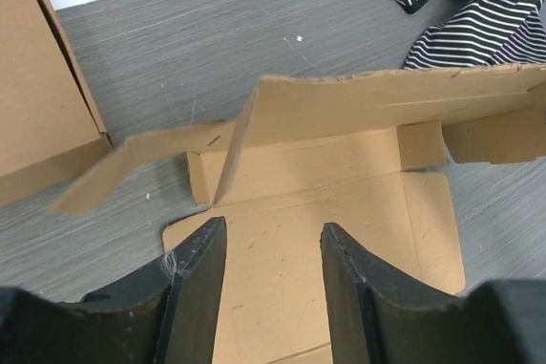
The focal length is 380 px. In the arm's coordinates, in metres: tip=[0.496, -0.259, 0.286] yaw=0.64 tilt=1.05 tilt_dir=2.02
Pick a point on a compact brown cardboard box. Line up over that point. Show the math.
Compact brown cardboard box: pixel (38, 135)
Spot straight below the gripper: (193, 226)
Offset right in the image ≈ -0.137 m
Offset up in the image ≈ 0.074 m
Image right, in the arm's axes = (cos(yaw), sin(yaw)) = (cos(0.64), sin(0.64)) = (0.802, 0.597)
Image up, in the arm's axes = (-sin(yaw), cos(yaw)) = (-0.597, 0.802)
Move = offset right × image right + offset up × image up = -0.137 × (0.802, 0.597) + 0.074 × (-0.597, 0.802) = (-0.154, -0.022) m
New position = tip + move = (0.496, -0.259) + (-0.154, -0.022) = (0.342, -0.281) m
Length of the move = √((-0.154)² + (-0.022)²) = 0.156 m
Lined up before moving (within 0.02 m)? 0.156 ≥ 0.02, so no
